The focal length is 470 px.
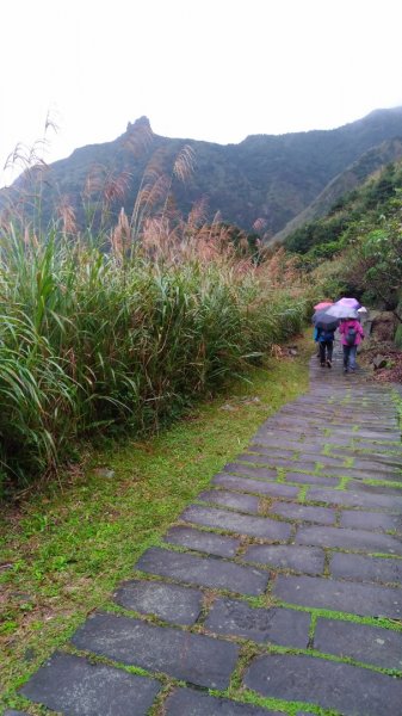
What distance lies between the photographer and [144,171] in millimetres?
3836

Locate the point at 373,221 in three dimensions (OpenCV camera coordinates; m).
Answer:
(5.54, -4.37, 15.09)

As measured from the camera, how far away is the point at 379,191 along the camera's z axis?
2155 centimetres

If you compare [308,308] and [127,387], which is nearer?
[127,387]

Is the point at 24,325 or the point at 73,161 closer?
the point at 24,325

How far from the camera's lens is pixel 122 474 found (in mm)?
2564

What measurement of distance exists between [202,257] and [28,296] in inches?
94.9

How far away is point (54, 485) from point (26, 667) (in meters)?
1.08

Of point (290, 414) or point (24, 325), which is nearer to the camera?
point (24, 325)

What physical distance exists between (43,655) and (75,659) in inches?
3.7

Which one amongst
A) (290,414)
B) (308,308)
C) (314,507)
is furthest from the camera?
(308,308)

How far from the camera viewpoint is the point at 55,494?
2238mm

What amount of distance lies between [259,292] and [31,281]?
12.5ft

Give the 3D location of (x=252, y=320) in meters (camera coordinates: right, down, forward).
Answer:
(0.57, -0.42, 5.27)

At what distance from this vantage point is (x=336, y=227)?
866 inches

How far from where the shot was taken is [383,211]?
13.7 m

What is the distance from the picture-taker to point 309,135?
72.8m

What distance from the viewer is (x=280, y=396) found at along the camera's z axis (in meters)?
4.73

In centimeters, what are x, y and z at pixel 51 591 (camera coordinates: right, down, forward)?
(-51, 79, 160)

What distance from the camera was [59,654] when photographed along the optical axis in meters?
1.31

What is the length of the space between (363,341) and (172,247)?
217 inches

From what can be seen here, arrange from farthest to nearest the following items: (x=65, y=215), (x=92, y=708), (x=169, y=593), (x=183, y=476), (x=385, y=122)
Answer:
1. (x=385, y=122)
2. (x=65, y=215)
3. (x=183, y=476)
4. (x=169, y=593)
5. (x=92, y=708)

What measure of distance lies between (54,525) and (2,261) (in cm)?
149
